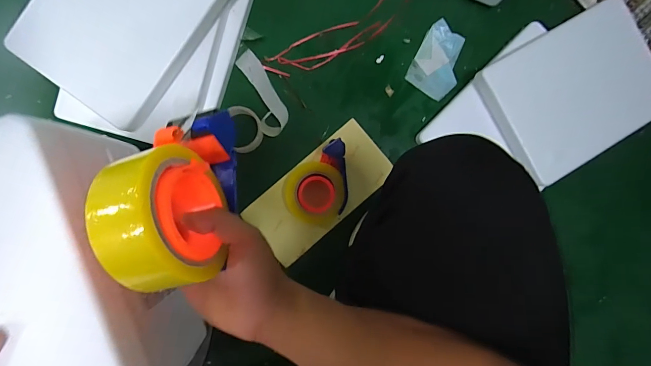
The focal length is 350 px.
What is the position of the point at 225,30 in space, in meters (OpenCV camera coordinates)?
(-0.198, -0.301, 0.683)

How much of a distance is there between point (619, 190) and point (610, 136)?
7.37 inches

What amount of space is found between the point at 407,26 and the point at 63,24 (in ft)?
2.166

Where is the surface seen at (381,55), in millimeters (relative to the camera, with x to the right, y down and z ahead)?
(118, -271, 733)

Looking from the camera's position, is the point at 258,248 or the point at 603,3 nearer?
the point at 258,248

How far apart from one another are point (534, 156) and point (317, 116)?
1.498 ft

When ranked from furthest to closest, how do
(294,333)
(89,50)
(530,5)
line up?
(530,5), (89,50), (294,333)

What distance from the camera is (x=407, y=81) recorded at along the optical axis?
2.412 feet

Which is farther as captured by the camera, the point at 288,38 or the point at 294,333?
the point at 288,38

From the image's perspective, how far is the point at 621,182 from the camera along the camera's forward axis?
80.5 cm

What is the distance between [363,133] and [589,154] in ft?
1.508

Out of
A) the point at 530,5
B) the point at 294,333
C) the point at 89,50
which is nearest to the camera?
the point at 294,333

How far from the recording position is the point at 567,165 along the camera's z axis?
693 mm

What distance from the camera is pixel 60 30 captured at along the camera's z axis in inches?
24.50

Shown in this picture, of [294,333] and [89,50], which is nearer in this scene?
[294,333]

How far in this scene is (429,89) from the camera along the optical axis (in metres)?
0.738

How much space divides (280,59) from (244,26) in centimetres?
9.4

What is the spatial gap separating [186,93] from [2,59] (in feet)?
1.746

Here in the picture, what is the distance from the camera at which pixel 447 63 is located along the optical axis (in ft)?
2.442

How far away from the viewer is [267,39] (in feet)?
2.371

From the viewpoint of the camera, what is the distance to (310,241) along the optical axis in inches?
28.40

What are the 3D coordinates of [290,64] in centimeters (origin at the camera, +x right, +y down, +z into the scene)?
(-7.3, -24.9, 72.5)

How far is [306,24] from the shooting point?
28.46 inches
